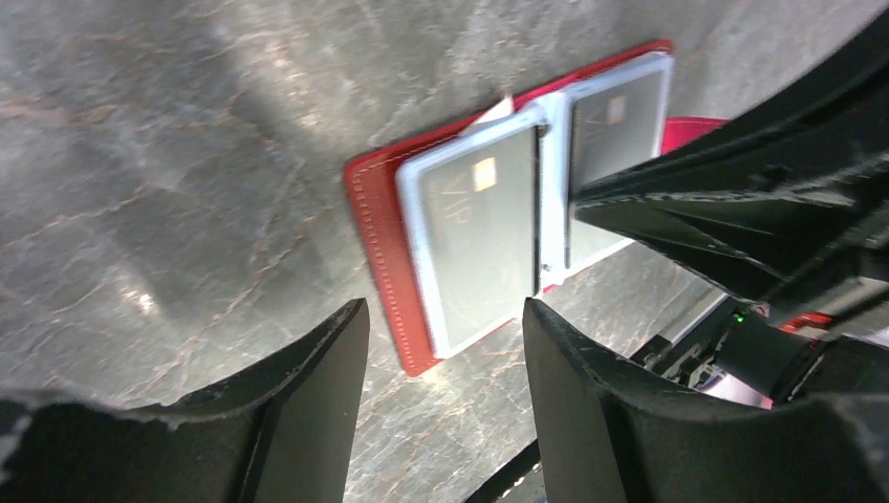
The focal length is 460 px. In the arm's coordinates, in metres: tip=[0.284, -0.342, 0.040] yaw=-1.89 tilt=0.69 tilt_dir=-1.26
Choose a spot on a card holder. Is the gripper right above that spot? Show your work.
Card holder: at (377, 240)
Where the gripper would land: (400, 270)
Error right in the image ~ -0.008 m
Error up in the image ~ 0.015 m
Image right, in the arm's axes = (cos(yaw), sin(yaw)) = (cos(-1.89), sin(-1.89)) = (-0.314, -0.949)
Image up, in the arm's axes = (-sin(yaw), cos(yaw)) = (0.949, -0.314)
Move = error right * image right + error up * image up = -0.008 * (-0.314, -0.949) + 0.015 * (0.949, -0.314) = (0.017, 0.003) m
New position = tip + move = (0.284, -0.342) + (0.017, 0.003) = (0.301, -0.339) m
Length of the move = sqrt(0.017**2 + 0.003**2) = 0.017 m
Lined up (within 0.02 m)? 0.017 < 0.02, so yes
